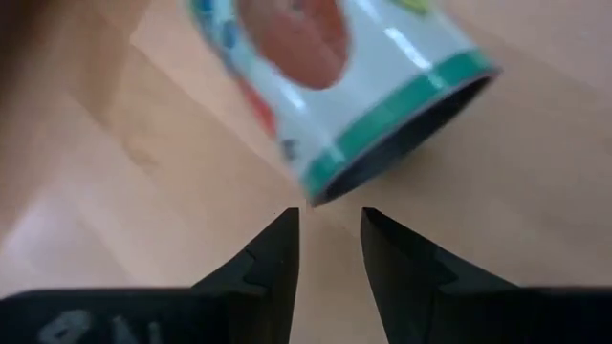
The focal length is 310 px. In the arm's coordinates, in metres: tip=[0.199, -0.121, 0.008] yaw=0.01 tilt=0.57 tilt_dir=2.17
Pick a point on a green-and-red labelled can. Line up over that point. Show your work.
Green-and-red labelled can: pixel (360, 71)
Where the gripper would land: (347, 223)
Error right in the image ≈ 0.016 m
Error up in the image ≈ 0.037 m
Image right, in the arm's axes = (cos(yaw), sin(yaw)) = (cos(0.01), sin(0.01)) = (1.000, 0.010)
Image up, in the arm's axes = (-sin(yaw), cos(yaw)) = (-0.010, 1.000)
Move = error right · image right + error up · image up = 0.016 · (1.000, 0.010) + 0.037 · (-0.010, 1.000) = (0.016, 0.037) m
New position = tip + move = (0.199, -0.121) + (0.016, 0.037) = (0.215, -0.084) m
Distance to move = √(0.016² + 0.037²) = 0.040 m
Lined up to begin with (within 0.02 m)? 0.040 ≥ 0.02, so no
